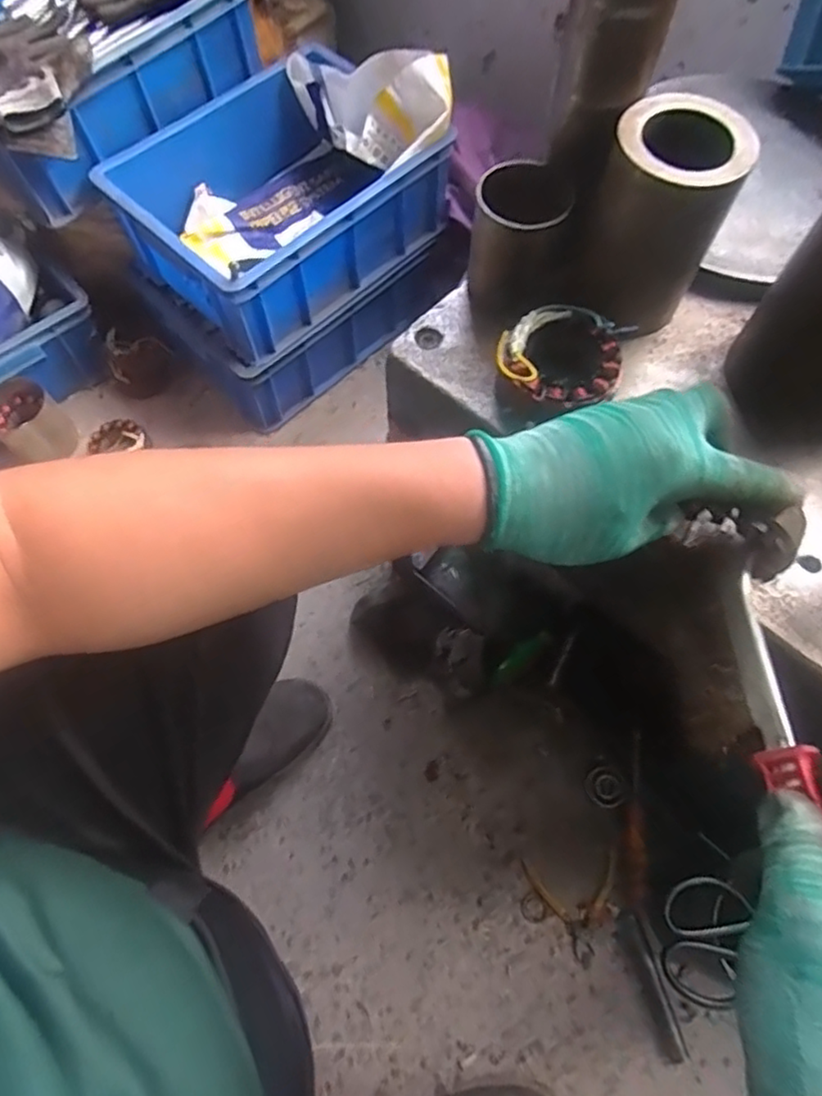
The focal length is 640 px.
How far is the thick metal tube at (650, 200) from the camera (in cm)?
46.7
